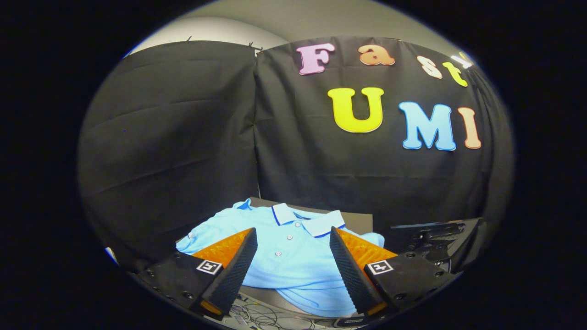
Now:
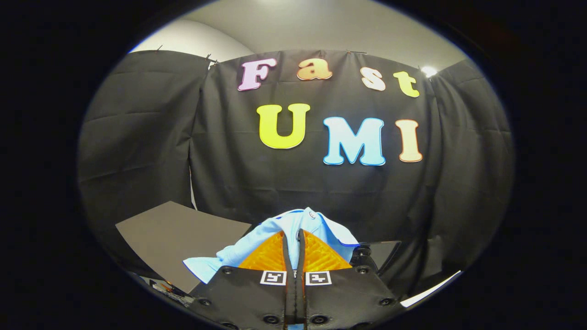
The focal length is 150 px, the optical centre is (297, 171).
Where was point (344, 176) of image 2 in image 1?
[421, 161]
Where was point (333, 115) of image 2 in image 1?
[406, 100]
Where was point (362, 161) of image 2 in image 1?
[438, 145]
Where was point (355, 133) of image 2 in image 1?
[429, 118]
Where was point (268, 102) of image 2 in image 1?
[339, 86]
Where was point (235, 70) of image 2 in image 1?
[290, 55]
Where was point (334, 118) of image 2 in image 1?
[408, 103]
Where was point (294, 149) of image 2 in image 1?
[373, 133]
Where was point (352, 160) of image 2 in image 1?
[429, 145]
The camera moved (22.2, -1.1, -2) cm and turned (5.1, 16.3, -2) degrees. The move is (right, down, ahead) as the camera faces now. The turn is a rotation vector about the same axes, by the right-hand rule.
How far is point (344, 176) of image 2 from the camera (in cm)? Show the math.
Same point in image 1: (421, 161)
Lens distortion: too large to triangulate
Estimated depth ≈ 78.9 cm
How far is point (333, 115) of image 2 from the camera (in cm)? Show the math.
Same point in image 1: (406, 100)
Lens distortion: too large to triangulate
Estimated depth ≈ 77.3 cm
